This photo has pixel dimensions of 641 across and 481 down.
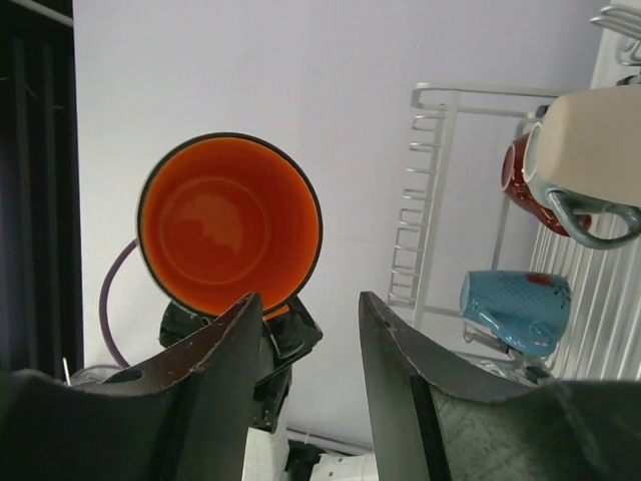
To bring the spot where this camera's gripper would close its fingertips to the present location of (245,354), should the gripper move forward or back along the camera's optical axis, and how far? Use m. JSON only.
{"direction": "back", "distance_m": 0.041}

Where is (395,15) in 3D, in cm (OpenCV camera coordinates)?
(12.3, -37.6, 64.1)

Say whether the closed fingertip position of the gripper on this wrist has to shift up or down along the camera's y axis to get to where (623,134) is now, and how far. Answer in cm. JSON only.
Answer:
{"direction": "up", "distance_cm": 8.0}

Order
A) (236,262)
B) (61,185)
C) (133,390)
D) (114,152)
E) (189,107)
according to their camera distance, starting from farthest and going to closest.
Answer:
(61,185), (114,152), (189,107), (236,262), (133,390)

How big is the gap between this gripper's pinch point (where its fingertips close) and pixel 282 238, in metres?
0.091

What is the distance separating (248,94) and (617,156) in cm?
62.8

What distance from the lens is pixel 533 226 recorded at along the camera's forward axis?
0.654 meters

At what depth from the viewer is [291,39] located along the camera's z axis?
2.247ft

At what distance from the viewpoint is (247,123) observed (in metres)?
0.733

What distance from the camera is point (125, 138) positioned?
795mm

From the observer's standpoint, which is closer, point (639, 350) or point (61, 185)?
point (639, 350)

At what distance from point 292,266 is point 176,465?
15.8 cm

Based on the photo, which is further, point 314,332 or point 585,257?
point 585,257

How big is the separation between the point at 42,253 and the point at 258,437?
2.123m

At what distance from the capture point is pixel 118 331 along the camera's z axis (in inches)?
35.15

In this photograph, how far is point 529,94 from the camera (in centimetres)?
38.6

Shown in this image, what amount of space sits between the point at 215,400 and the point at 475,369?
0.171 feet

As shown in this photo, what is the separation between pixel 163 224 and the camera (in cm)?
20.8

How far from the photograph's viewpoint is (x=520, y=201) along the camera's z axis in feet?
1.424

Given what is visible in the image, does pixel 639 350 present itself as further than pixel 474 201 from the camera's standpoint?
No

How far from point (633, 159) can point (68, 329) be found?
2688mm

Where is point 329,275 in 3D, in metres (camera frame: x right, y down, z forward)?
(0.017, 0.060, 0.755)

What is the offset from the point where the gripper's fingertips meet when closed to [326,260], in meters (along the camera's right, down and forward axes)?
(0.015, 0.011, 0.602)

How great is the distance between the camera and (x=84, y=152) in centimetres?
82.2

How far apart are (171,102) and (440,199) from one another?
582mm

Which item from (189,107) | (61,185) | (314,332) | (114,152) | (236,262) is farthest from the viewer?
(61,185)

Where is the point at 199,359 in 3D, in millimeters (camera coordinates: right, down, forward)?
(-25, 24, 82)
